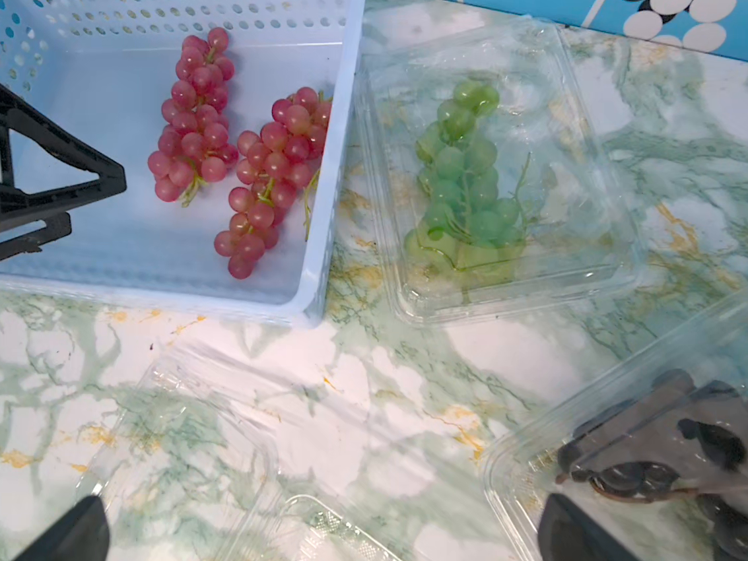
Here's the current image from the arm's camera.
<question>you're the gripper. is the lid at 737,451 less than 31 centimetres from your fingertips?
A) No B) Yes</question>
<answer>B</answer>
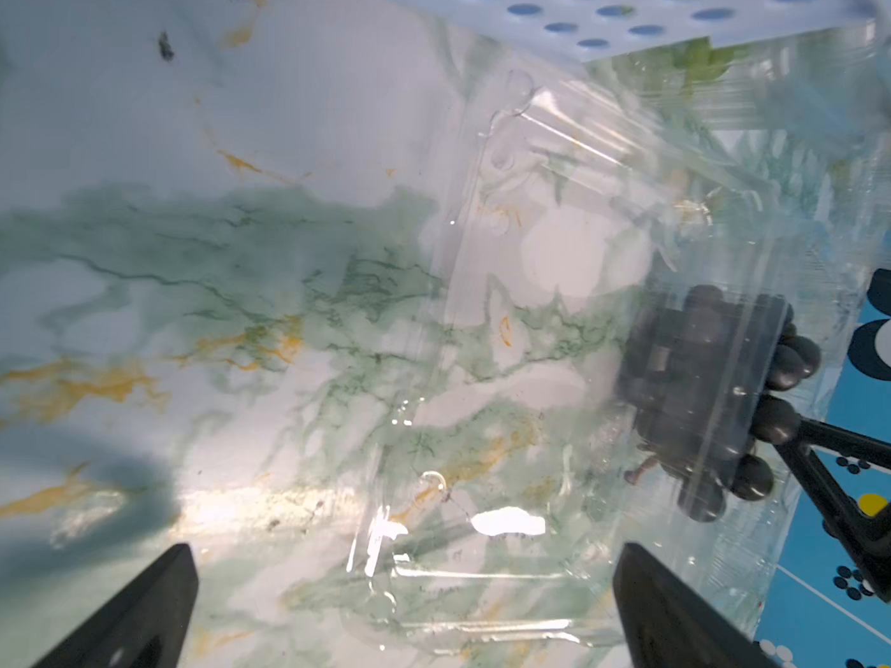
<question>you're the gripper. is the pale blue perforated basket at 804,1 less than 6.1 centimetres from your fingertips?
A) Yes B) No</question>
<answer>B</answer>
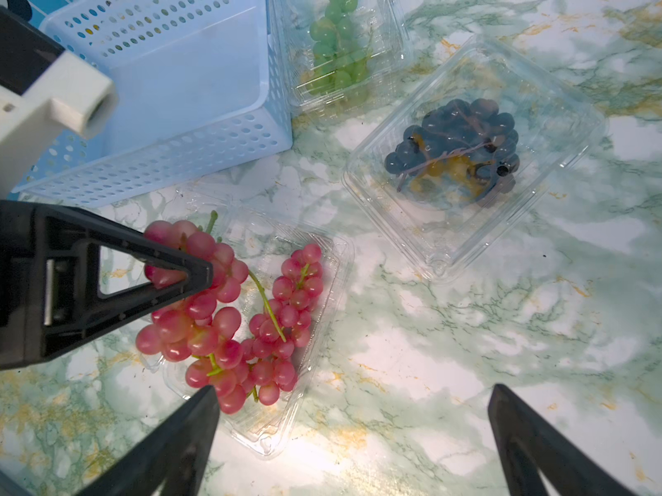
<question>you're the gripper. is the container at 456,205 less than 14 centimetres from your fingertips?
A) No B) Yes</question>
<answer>A</answer>
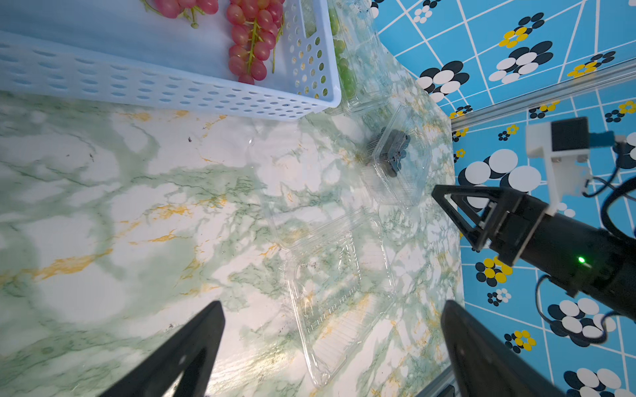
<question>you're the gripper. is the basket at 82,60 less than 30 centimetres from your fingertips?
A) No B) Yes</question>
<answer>B</answer>
